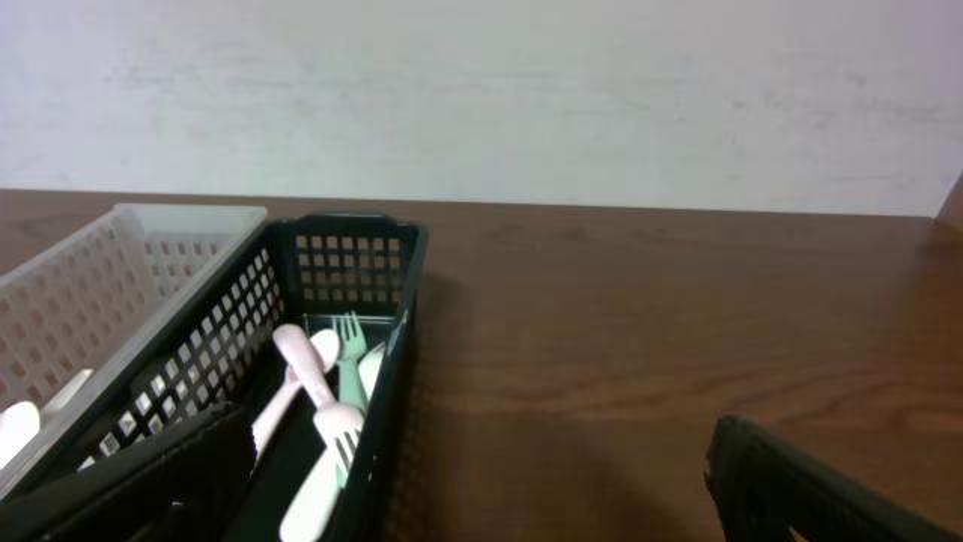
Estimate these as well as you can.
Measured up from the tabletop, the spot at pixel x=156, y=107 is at 11.3 centimeters.
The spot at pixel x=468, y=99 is 12.9 centimeters above the tabletop.
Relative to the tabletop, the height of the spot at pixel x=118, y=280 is 4.8 centimeters.
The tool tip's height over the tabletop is 16.7 centimeters.
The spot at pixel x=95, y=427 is 7.9 centimeters above the tabletop.
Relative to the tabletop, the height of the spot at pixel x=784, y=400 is 0.0 centimeters.
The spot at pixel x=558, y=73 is 15.9 centimeters above the tabletop.
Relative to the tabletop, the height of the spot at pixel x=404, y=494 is 0.0 centimeters.
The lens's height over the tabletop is 24.6 centimeters.
